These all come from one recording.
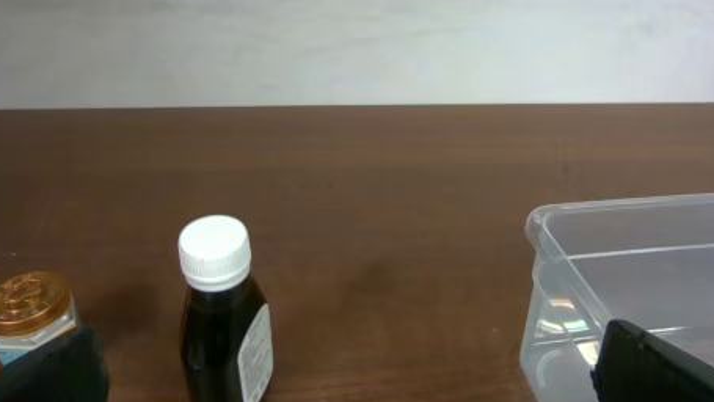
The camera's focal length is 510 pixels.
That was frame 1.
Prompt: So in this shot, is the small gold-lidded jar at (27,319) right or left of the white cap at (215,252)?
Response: Left

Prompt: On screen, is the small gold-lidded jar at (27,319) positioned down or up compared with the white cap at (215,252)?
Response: Down

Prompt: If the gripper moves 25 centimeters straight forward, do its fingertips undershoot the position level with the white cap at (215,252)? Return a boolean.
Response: False

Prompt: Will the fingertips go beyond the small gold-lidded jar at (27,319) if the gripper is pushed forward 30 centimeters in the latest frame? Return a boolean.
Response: True

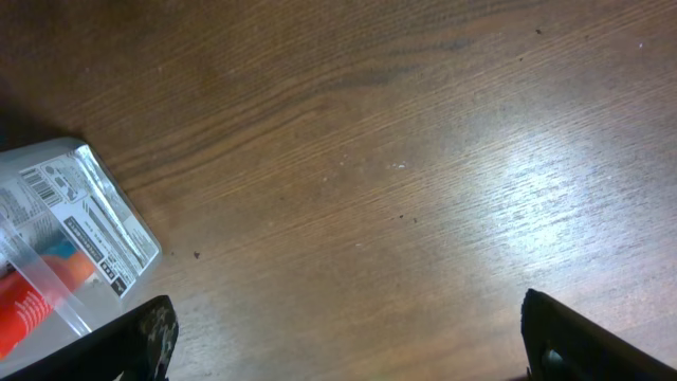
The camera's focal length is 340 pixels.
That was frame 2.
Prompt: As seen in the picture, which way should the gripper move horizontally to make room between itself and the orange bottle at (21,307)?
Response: Right

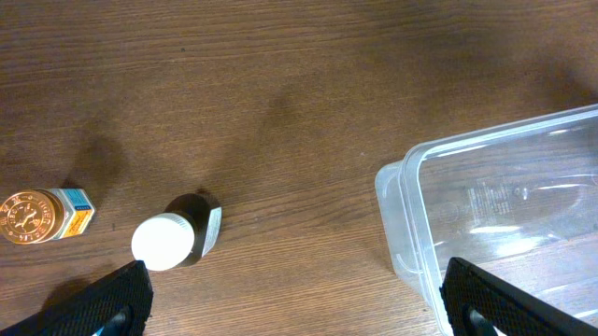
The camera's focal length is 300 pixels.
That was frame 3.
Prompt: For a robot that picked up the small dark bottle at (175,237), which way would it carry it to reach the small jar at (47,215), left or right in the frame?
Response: Left

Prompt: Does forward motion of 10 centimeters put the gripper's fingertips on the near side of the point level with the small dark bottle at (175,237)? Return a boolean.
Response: False

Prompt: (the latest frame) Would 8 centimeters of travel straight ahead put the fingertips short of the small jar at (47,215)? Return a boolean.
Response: True

